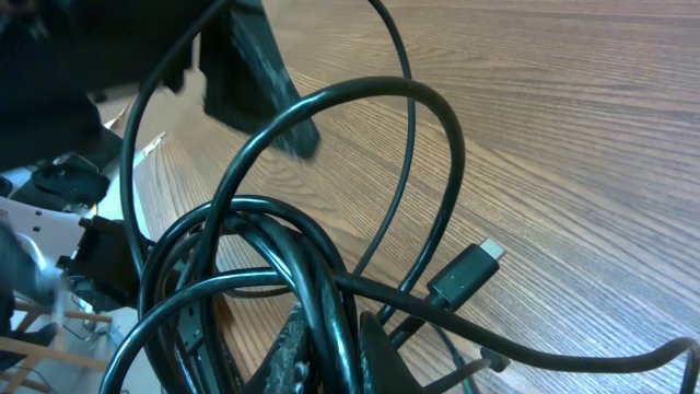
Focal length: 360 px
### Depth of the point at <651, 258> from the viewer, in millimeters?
260

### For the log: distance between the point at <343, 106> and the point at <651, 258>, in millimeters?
428

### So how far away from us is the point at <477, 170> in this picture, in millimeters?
377

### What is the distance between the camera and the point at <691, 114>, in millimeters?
302

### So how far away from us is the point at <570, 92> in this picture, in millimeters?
373

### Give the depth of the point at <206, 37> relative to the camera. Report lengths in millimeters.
155

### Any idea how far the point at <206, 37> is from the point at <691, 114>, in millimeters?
386

